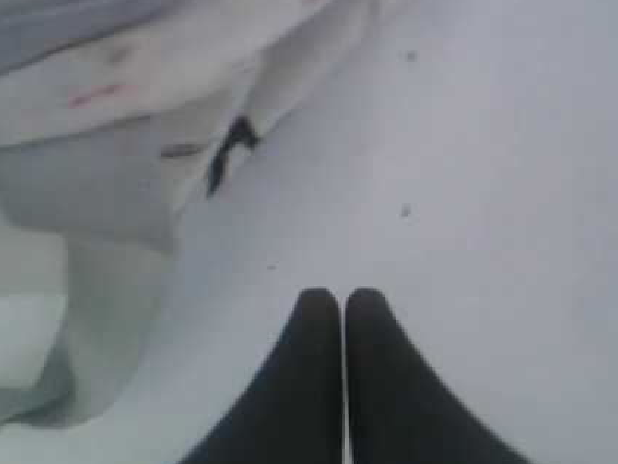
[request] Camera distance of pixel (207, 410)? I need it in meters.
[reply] Approximately 0.281m.
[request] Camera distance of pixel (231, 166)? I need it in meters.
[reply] Approximately 0.260m.
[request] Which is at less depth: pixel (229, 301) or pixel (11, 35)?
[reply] Pixel (11, 35).
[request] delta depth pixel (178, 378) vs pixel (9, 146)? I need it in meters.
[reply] Approximately 0.108m.
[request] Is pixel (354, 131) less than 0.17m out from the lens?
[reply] No.
